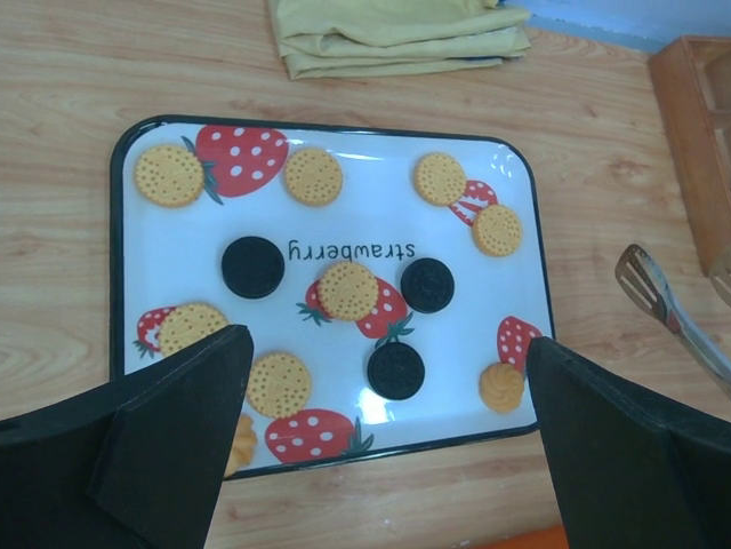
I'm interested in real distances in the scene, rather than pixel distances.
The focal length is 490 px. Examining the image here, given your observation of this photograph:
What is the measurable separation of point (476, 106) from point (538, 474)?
344mm

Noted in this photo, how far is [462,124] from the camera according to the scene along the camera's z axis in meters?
0.467

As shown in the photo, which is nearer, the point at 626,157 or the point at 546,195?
the point at 546,195

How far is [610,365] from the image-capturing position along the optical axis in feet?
1.524

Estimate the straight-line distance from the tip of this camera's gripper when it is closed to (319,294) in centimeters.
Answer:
24.3

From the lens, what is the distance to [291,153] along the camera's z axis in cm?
40.5

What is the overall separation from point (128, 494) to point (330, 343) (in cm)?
30.6

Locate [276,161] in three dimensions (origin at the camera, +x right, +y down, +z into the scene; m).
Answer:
(-0.071, -0.091, 0.402)

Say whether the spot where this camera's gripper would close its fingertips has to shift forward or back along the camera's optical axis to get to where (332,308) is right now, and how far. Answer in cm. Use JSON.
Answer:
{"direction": "forward", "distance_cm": 23.8}

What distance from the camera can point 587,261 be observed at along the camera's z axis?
48.0cm

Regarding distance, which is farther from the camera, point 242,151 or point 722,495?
point 242,151

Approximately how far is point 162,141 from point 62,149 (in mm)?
69

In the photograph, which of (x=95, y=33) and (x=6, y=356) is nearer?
(x=6, y=356)

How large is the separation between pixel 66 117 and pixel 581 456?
1.332 feet

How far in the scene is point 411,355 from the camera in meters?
0.399

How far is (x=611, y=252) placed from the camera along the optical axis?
49.0 centimetres

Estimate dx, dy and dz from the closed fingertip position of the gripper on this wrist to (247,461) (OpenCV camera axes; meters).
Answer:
(-0.088, 0.111, 0.198)

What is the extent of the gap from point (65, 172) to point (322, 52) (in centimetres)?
21.7

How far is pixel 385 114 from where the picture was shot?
0.445m

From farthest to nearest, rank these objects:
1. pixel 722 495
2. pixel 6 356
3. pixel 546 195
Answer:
pixel 546 195 > pixel 6 356 > pixel 722 495

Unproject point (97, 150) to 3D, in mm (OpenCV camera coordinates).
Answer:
(-197, -91, 370)

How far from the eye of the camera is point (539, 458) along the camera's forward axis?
1.396 feet

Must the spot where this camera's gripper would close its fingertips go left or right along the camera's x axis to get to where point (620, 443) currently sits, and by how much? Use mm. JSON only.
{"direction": "right", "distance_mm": 40}

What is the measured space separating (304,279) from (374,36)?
0.216 meters

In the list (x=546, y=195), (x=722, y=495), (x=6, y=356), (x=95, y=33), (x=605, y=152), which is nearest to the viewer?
(x=722, y=495)

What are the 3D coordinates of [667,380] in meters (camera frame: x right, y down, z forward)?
(0.305, 0.107, 0.481)

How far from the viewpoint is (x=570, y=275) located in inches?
18.52
